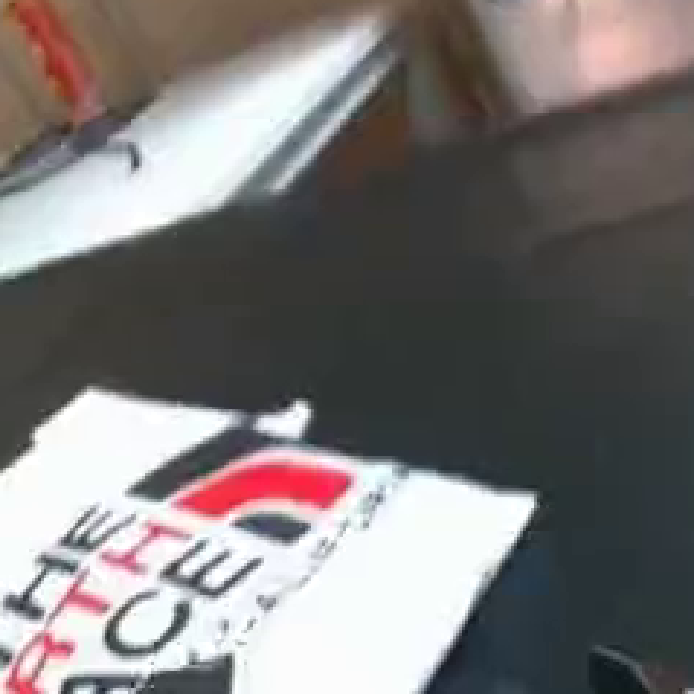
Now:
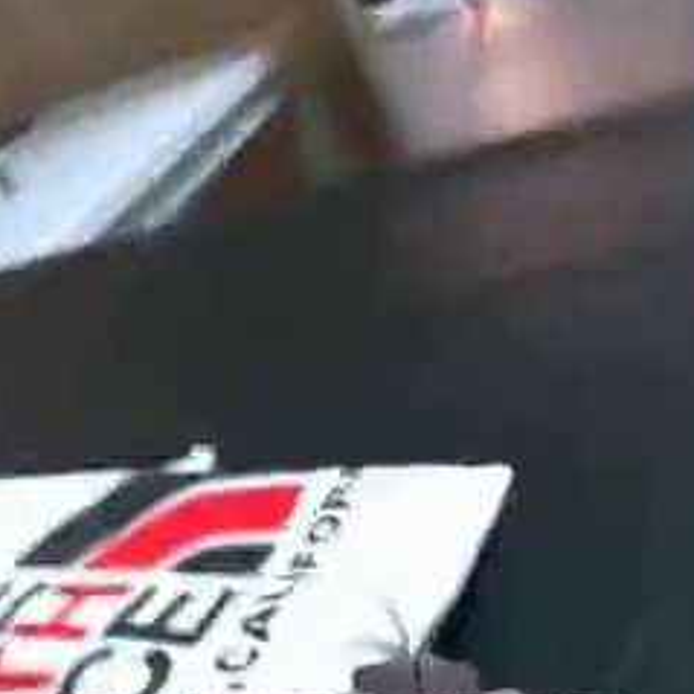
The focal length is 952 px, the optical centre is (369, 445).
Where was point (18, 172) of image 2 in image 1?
[144, 145]
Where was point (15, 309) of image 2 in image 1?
[154, 268]
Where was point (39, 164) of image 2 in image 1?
[163, 136]
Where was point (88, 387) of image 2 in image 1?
[233, 333]
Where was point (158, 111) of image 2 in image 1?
[273, 81]
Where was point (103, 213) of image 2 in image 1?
[228, 178]
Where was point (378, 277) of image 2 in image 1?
[509, 220]
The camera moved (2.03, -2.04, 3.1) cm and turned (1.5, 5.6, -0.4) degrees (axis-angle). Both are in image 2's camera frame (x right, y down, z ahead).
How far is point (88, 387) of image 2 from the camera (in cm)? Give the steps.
Match in image 1: (233, 333)
Lens distortion: small
Corrected for the turn = (233, 333) rotated by (-1.5, -5.6, 0.4) degrees = (138, 355)
Shift in x = 138 - 88 = 50 px
Pixels from centre = 138 - 369 = -231 px
Depth = (focal length · move right - pixels from centre · move ahead) / shift = (952 · 2.03 - (-231) · 3.1) / 50 = (1932.56 - (-716.1)) / 50 = 2648.66 / 50 = 53.0 cm
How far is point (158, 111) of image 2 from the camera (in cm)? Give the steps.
Match in image 1: (273, 81)
Lens distortion: small
Corrected for the turn = (273, 81) rotated by (-1.5, -5.6, 0.4) degrees = (182, 103)
Shift in x = 182 - 158 = 24 px
Pixels from centre = 182 - 369 = -187 px
Depth = (focal length · move right - pixels from centre · move ahead) / shift = (952 · 2.03 - (-187) · 3.1) / 24 = (1932.56 - (-579.7)) / 24 = 2512.26 / 24 = 104.7 cm
